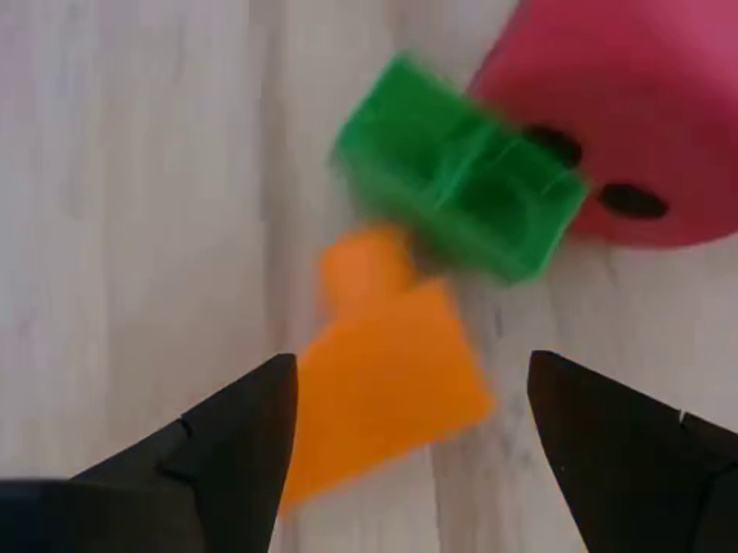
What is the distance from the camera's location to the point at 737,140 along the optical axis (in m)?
0.103

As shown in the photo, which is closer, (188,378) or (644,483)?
(644,483)

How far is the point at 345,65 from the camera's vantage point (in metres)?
0.160

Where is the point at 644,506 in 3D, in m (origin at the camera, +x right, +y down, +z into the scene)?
(0.038, 0.032, 0.069)

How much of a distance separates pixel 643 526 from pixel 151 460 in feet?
0.222

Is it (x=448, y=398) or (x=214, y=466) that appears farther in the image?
(x=448, y=398)

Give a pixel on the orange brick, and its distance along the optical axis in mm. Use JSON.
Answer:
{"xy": [383, 361], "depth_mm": 116}

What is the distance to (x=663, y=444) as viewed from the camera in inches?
2.56

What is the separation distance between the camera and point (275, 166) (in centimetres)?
15.1

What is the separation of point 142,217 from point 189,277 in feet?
0.072

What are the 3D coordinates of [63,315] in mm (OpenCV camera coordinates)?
(-83, 11, 134)

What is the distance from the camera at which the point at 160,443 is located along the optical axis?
6.7 centimetres

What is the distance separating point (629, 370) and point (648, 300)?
1.00 inches

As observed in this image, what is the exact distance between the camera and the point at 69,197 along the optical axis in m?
0.139

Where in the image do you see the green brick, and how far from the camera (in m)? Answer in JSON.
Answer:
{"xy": [460, 166], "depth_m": 0.122}

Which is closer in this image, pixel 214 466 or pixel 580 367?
pixel 214 466

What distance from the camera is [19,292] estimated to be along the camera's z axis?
5.22 inches

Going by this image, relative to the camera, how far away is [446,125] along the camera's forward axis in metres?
0.125

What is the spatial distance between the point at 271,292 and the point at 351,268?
3.0 centimetres
